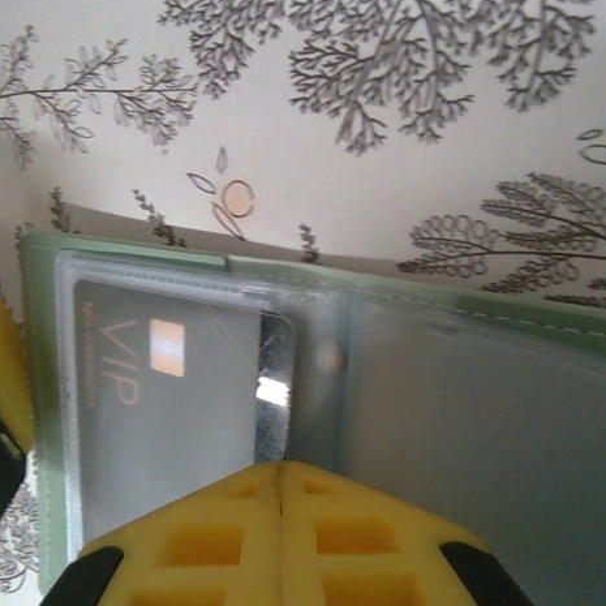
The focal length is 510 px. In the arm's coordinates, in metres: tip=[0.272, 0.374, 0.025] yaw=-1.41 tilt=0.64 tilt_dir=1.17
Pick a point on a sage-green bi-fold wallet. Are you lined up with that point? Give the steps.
Sage-green bi-fold wallet: pixel (525, 420)
Spot straight below the gripper: (301, 469)
Error right in the image ≈ 0.039 m
Error up in the image ≈ 0.017 m
Image right, in the arm's axes = (cos(yaw), sin(yaw)) = (cos(-1.41), sin(-1.41)) = (0.160, -0.987)
Image up, in the arm's axes = (-sin(yaw), cos(yaw)) = (0.987, 0.160)
Move = error right × image right + error up × image up = 0.039 × (0.160, -0.987) + 0.017 × (0.987, 0.160) = (0.023, -0.036) m
Target = tip + move = (0.272, 0.374) + (0.023, -0.036) = (0.295, 0.338) m
Distance to move = √(0.023² + (-0.036)²) = 0.043 m
Lined up (within 0.02 m)? 0.043 ≥ 0.02, so no
